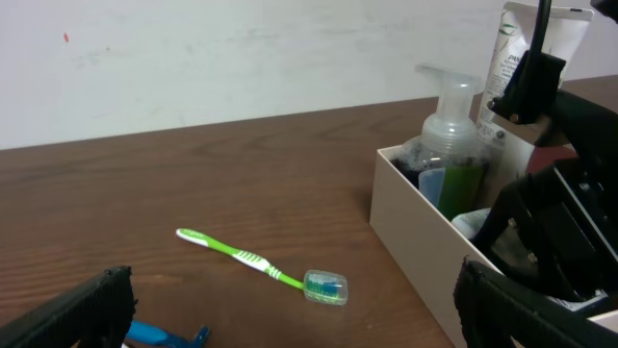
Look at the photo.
### Which direction, right or left, in the image should the white tube @ x=510, y=149 be carried to place it onto the toothbrush @ x=323, y=286?
Left.

### If the wrist camera were remounted upside down, on which side of the white tube @ x=510, y=149 would the gripper show up in its photos, left or right?
Right.

### Would the white tube @ x=510, y=149 have a smaller row number than the toothbrush @ x=323, y=286 in an image array where row 0 is the top?
Yes.

